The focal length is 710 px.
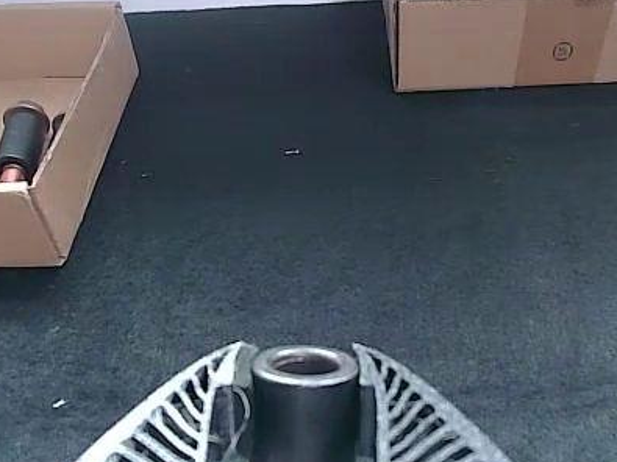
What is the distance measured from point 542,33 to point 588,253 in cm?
13.1

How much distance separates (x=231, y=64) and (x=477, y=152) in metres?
0.162

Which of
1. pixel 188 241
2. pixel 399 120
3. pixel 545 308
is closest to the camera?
pixel 545 308

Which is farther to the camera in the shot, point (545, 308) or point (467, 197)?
point (467, 197)

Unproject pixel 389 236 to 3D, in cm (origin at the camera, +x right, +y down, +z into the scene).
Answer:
(3.5, 0.2, 30.3)

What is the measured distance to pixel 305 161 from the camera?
0.348m

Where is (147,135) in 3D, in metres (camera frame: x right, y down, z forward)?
(-0.085, -0.050, 0.376)

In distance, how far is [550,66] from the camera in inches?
14.61

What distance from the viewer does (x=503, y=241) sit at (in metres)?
0.296

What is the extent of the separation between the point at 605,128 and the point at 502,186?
7.0cm

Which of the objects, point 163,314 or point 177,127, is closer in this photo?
point 163,314

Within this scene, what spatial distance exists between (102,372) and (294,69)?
220 mm

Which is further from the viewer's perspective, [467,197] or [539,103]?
[539,103]

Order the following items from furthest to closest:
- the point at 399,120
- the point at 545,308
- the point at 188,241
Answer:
the point at 399,120
the point at 188,241
the point at 545,308

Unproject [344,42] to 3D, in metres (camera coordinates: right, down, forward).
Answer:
(0.022, -0.114, 0.431)

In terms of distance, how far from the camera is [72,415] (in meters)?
0.251

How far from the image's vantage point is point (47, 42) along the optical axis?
389 mm

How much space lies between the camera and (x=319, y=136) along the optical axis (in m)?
0.363

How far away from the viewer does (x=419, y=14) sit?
350 millimetres

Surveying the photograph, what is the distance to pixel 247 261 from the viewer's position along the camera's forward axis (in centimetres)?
30.0

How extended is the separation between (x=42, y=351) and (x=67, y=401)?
29 mm

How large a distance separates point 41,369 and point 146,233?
7.7cm

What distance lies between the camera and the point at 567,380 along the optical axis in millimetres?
242
